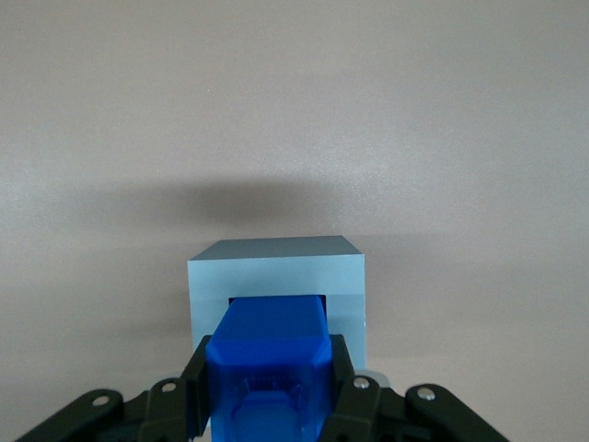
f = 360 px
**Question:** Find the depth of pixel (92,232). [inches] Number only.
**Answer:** 10.1

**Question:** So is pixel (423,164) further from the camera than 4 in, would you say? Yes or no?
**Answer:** yes

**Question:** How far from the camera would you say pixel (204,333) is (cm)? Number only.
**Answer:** 18.2

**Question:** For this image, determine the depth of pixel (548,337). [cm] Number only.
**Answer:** 26.6

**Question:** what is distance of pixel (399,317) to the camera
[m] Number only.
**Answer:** 0.263

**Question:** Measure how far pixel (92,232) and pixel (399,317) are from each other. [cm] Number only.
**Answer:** 23.4

